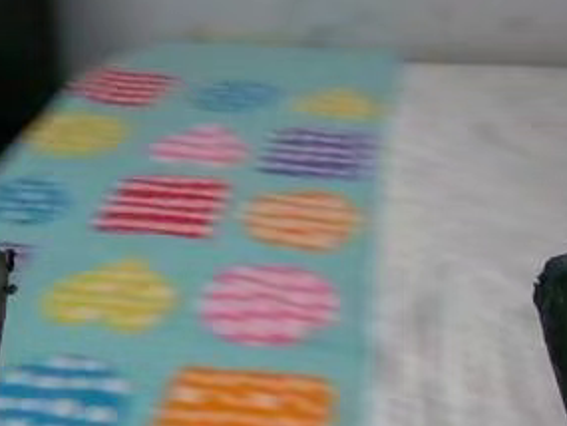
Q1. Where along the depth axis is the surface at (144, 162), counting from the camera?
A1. 99.3 centimetres or so.

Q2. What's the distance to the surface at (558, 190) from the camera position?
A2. I'd say 94.1 centimetres.

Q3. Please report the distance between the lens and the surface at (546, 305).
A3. The surface at (546, 305) sits about 10.7 centimetres away.

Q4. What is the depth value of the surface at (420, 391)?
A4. Depth: 64.2 centimetres.

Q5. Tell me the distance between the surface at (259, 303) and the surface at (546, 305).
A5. That's roughly 64.3 centimetres.

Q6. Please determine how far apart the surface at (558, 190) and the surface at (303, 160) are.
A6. roughly 29.4 centimetres

